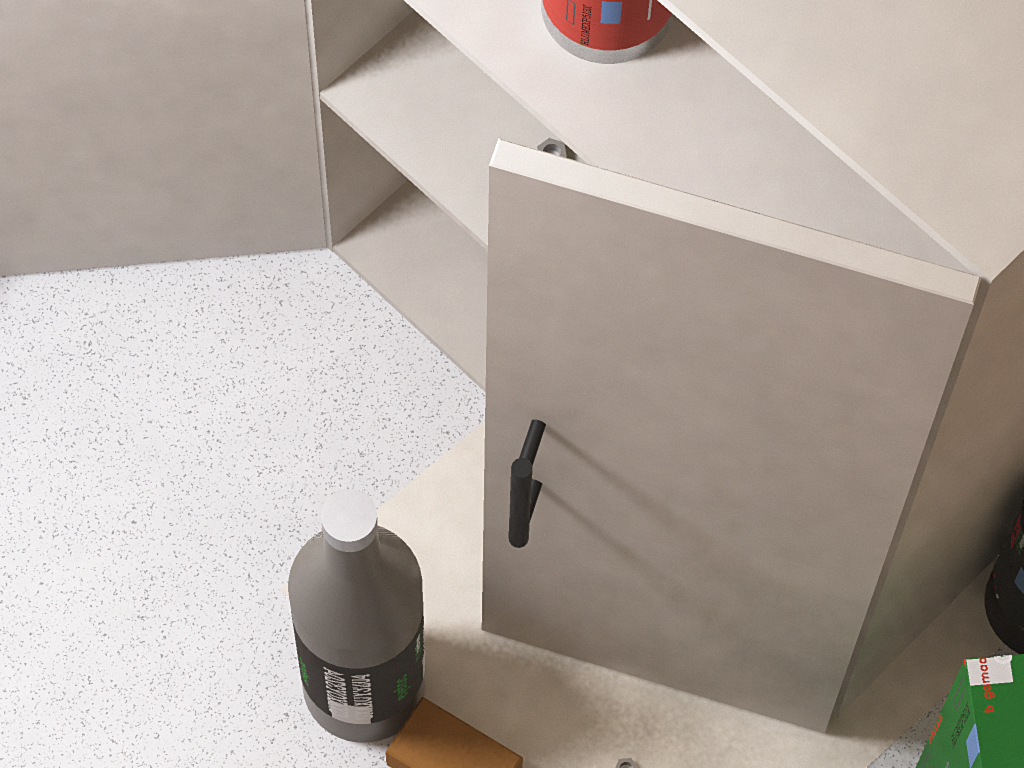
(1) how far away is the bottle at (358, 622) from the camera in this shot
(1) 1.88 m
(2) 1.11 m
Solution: 1
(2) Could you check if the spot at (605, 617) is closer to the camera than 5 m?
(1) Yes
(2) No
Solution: 1
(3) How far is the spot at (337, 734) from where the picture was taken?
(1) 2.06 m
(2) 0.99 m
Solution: 1
